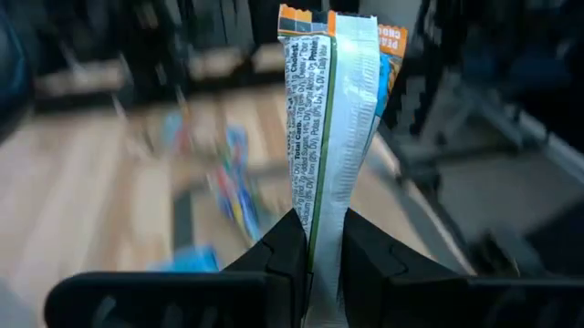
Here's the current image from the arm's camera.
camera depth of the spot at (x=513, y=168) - 130.2 centimeters
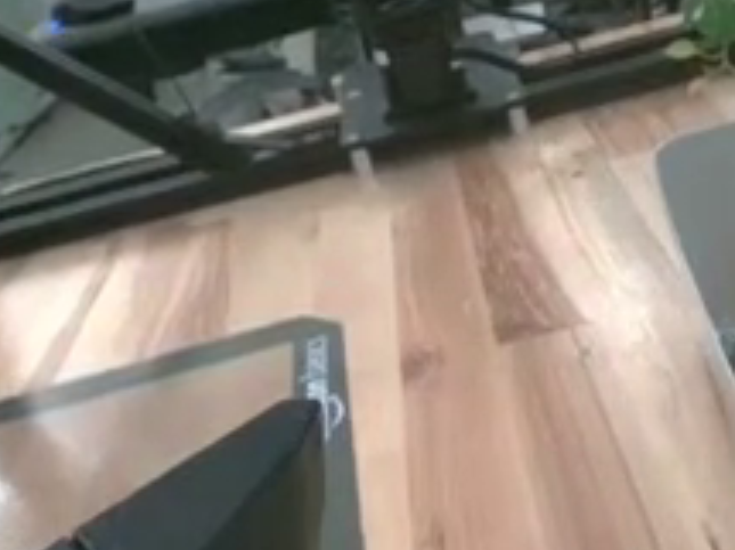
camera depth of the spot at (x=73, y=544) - 7.7 centimeters
